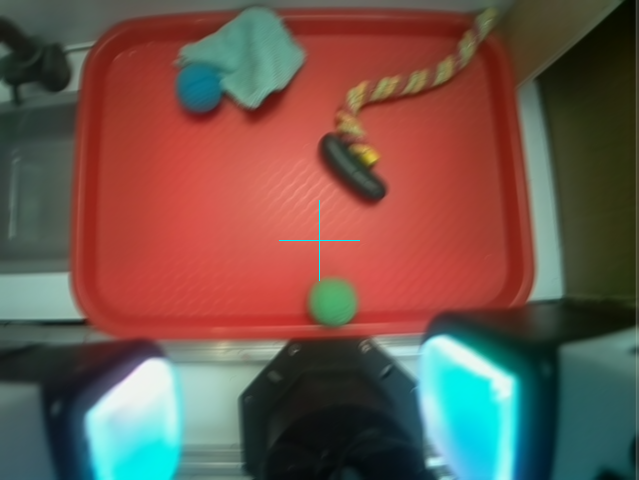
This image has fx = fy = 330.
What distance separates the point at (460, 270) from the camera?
~293 millimeters
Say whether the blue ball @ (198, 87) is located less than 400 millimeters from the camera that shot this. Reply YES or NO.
YES
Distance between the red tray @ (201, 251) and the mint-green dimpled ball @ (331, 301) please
~123 millimeters
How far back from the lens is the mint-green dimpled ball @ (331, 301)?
~252 millimeters
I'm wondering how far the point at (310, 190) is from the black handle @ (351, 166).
~44 millimeters
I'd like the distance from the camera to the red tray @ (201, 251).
~288 millimeters
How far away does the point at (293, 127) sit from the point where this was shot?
~300 millimeters
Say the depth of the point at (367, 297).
~288 millimeters
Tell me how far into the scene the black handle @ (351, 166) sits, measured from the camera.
~275 millimeters
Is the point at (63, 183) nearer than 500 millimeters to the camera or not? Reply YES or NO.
YES
